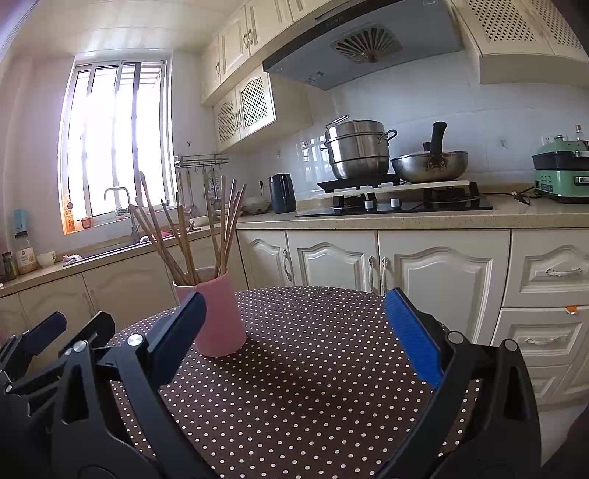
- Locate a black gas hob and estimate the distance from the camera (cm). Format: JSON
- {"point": [398, 205], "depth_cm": 70}
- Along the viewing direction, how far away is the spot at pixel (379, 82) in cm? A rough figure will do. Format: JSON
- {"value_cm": 103}
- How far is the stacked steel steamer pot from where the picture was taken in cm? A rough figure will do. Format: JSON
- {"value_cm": 87}
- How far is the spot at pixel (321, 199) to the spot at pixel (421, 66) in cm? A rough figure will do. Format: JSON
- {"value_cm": 107}
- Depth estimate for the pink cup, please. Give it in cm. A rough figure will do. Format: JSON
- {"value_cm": 26}
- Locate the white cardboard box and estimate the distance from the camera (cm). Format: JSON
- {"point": null, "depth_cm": null}
